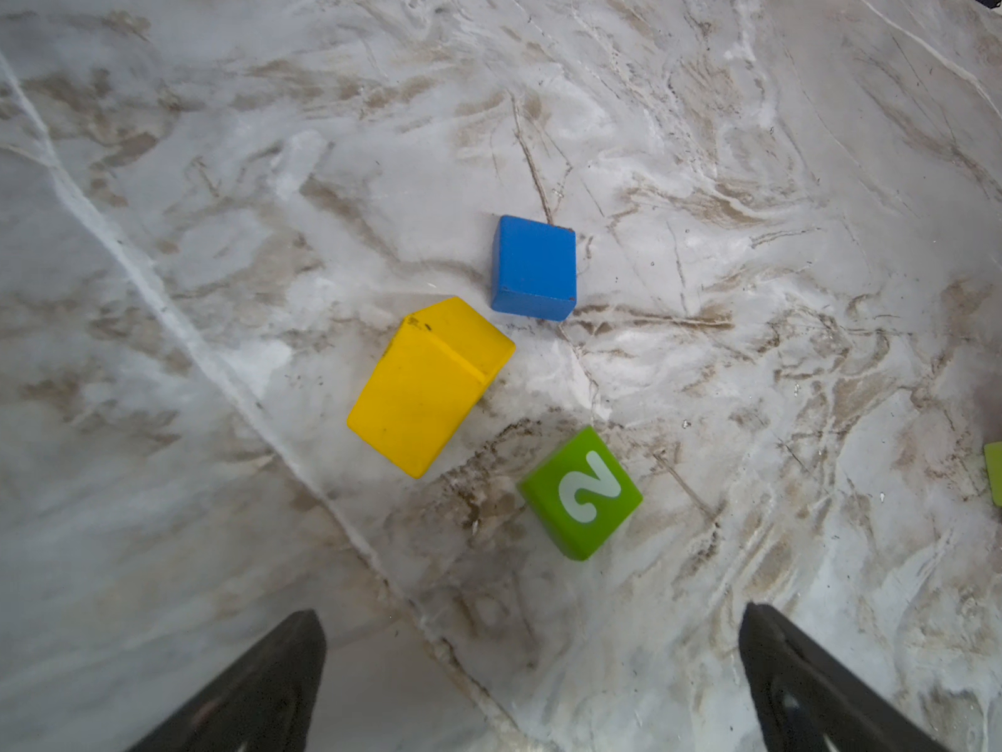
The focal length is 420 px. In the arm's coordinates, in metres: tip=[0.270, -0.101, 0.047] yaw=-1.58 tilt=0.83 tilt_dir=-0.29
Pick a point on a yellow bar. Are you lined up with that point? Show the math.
Yellow bar: at (427, 388)
Going straight down, the gripper lands at: (491, 614)
Offset right in the image: about -0.027 m
Offset up in the image: about 0.060 m
Image right, in the arm's axes = (cos(yaw), sin(yaw)) = (cos(-1.58), sin(-1.58)) = (-0.009, -1.000)
Image up, in the arm's axes = (-sin(yaw), cos(yaw)) = (1.000, -0.009)
Move = offset right * image right + offset up * image up = -0.027 * (-0.009, -1.000) + 0.060 * (1.000, -0.009) = (0.060, 0.026) m
New position = tip + move = (0.270, -0.101) + (0.060, 0.026) = (0.330, -0.075) m
Distance to move = sqrt(0.060^2 + 0.026^2) = 0.065 m
Lined up (within 0.02 m)? 0.065 >= 0.02, so no
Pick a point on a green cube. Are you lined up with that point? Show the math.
Green cube: at (582, 492)
Going straight down, the gripper lands at: (491, 614)
Offset right in the image: about 0.025 m
Offset up in the image: about 0.033 m
Image right, in the arm's axes = (cos(yaw), sin(yaw)) = (cos(-1.58), sin(-1.58)) = (-0.009, -1.000)
Image up, in the arm's axes = (-sin(yaw), cos(yaw)) = (1.000, -0.009)
Move = offset right * image right + offset up * image up = 0.025 * (-0.009, -1.000) + 0.033 * (1.000, -0.009) = (0.033, -0.025) m
New position = tip + move = (0.270, -0.101) + (0.033, -0.025) = (0.303, -0.126) m
Distance to move = sqrt(0.033^2 + (-0.025)^2) = 0.041 m
Lined up (within 0.02 m)? 0.041 >= 0.02, so no
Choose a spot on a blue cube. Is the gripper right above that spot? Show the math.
Blue cube: at (535, 267)
Going straight down, the gripper lands at: (491, 614)
Offset right in the image: about 0.009 m
Offset up in the image: about 0.108 m
Image right, in the arm's axes = (cos(yaw), sin(yaw)) = (cos(-1.58), sin(-1.58)) = (-0.009, -1.000)
Image up, in the arm's axes = (-sin(yaw), cos(yaw)) = (1.000, -0.009)
Move = offset right * image right + offset up * image up = 0.009 * (-0.009, -1.000) + 0.108 * (1.000, -0.009) = (0.108, -0.010) m
New position = tip + move = (0.270, -0.101) + (0.108, -0.010) = (0.378, -0.111) m
Distance to move = sqrt(0.108^2 + (-0.010)^2) = 0.108 m
Lined up (within 0.02 m)? 0.108 >= 0.02, so no
